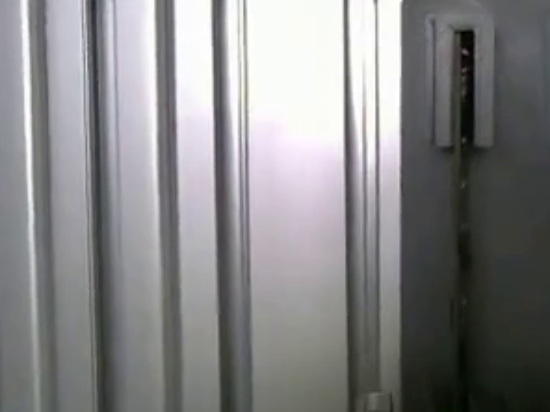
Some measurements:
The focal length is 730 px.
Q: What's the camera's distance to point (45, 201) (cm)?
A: About 23.9 cm
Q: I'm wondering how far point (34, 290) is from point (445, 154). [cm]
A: About 13.5 cm
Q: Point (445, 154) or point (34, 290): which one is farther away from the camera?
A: Point (34, 290)
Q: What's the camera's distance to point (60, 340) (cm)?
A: About 24.3 cm
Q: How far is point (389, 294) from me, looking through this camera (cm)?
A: About 22.1 cm
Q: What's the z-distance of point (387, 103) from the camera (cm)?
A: About 21.3 cm
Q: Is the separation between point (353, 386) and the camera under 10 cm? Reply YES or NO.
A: NO
